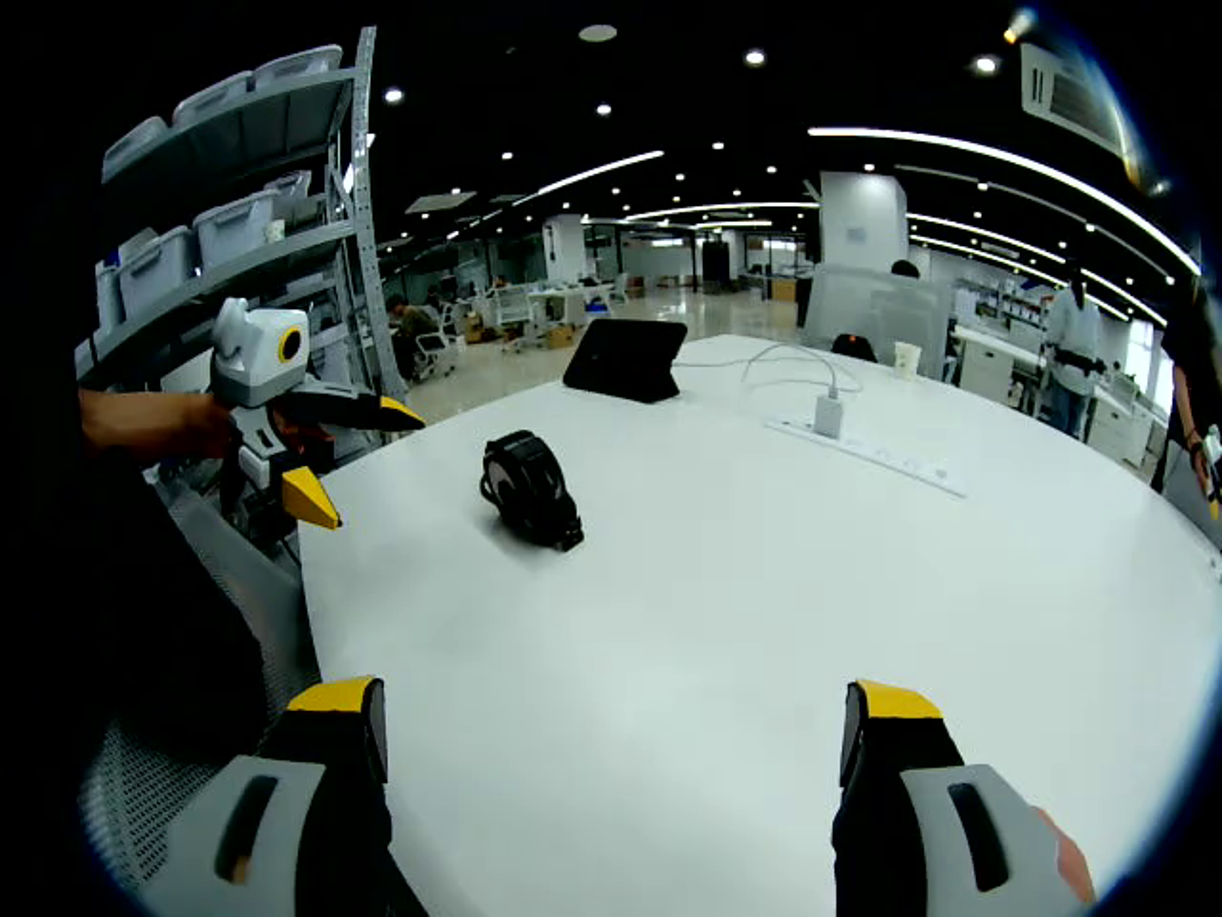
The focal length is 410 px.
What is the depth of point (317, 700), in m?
0.074
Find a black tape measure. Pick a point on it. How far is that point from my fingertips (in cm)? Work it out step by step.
Where the fingertips would meet: at (627, 670), depth ≈ 12.5 cm
Black tape measure: at (524, 478), depth ≈ 32.4 cm
Forward = object depth − fingertip depth = 32.4 − 12.5 = 19.9 cm
Right of the fingertips ≈ -7.9 cm
Down from the fingertips ≈ -6.7 cm
Distance = √(forward² + right² + down²) = √(19.9² + (-7.9)² + (-6.7)²) = 22.4 cm
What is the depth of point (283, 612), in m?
0.271
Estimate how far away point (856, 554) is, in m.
0.294
